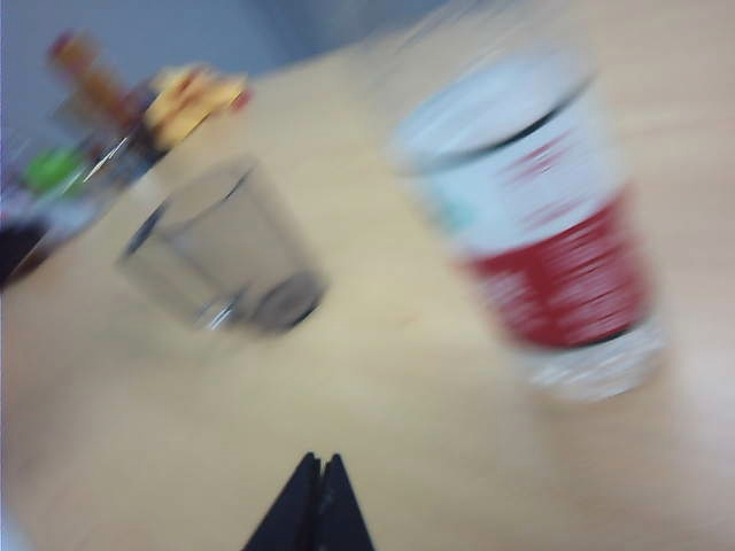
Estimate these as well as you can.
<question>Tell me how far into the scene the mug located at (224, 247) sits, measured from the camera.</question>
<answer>The camera is 0.311 m from the mug located at (224, 247).</answer>
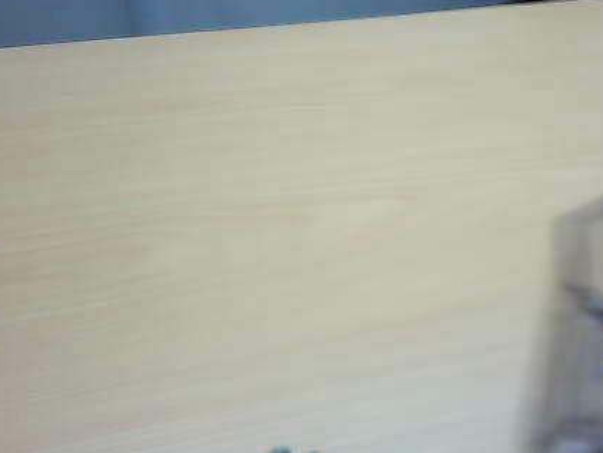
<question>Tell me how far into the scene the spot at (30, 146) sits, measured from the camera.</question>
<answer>The camera is 0.485 m from the spot at (30, 146).</answer>
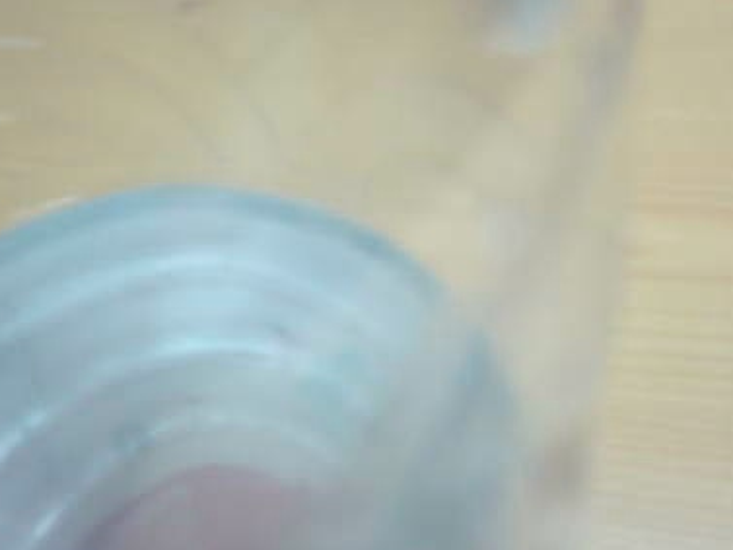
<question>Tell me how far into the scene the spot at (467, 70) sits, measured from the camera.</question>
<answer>The camera is 0.376 m from the spot at (467, 70).</answer>
